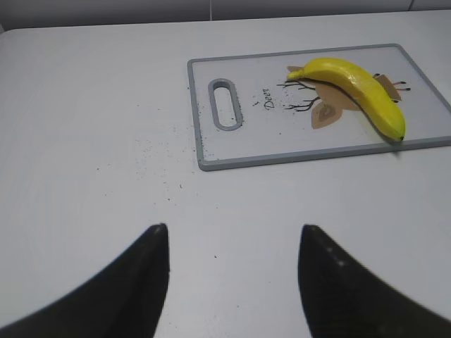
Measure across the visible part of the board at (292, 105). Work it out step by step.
Actual size ≈ 35.9 cm
Opposite edges: (193, 116), (437, 90)
Apparent size = √((437 − 193)² + (116 − 90)²) = 245 px
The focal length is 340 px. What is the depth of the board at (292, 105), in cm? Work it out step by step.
Depth = focal length × actual size ÷ apparent size = 340 × 35.9 ÷ 245 = 49.8 cm
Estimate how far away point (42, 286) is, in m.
0.337
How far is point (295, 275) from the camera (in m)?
0.345
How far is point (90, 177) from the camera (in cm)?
41.9
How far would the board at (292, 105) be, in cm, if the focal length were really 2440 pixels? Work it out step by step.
Depth = focal length × actual size ÷ apparent size = 2440 × 35.9 ÷ 245 = 357.5 cm
